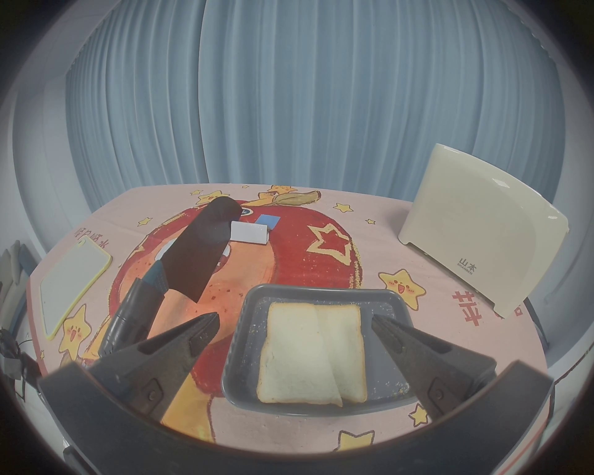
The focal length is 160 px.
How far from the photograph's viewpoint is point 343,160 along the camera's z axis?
791mm

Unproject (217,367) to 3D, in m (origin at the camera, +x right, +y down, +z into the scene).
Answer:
(-0.065, 0.106, 0.101)

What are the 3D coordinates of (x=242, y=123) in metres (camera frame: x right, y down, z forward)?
(-0.300, -0.630, 0.748)

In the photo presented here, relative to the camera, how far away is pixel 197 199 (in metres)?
0.354

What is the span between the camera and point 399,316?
13.4 cm

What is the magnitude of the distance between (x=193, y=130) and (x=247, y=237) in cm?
101.1

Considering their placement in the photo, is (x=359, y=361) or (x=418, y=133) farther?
(x=418, y=133)

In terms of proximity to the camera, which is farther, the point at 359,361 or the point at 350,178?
the point at 350,178

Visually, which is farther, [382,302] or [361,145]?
[361,145]

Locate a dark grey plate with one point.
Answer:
[243, 346]

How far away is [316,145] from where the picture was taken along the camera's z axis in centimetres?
77.1

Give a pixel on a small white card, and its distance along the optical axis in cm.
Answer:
[249, 233], 22.1 cm

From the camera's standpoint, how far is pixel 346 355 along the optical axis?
3.94 inches

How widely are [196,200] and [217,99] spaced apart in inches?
30.62

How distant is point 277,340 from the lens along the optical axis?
0.109m

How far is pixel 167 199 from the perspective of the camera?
36.3cm

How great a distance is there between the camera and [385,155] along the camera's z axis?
739 millimetres

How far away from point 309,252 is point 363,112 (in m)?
0.830

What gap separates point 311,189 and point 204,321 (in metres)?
0.383
